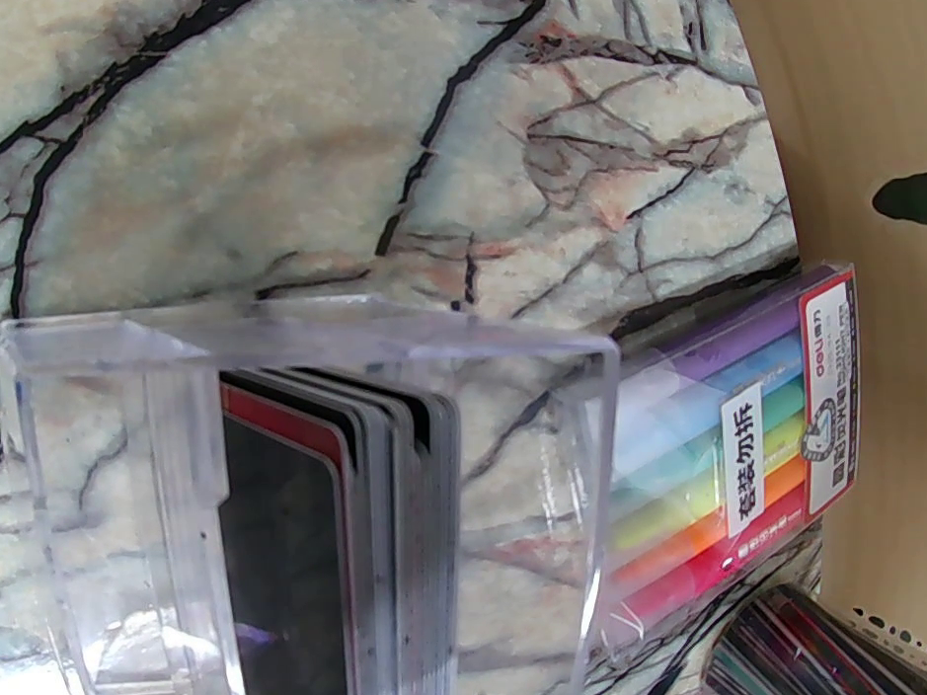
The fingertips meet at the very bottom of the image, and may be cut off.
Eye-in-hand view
**How far is the credit cards seen at (391, 548) from where the picture was taken (centimetres)? Roughly is fine.**
Roughly 10cm from the viewpoint.

**Tell me whether the hand should shift up or down, as the wrist camera sees it, to point at the credit cards seen at (391, 548).**
Up, in its own frame.

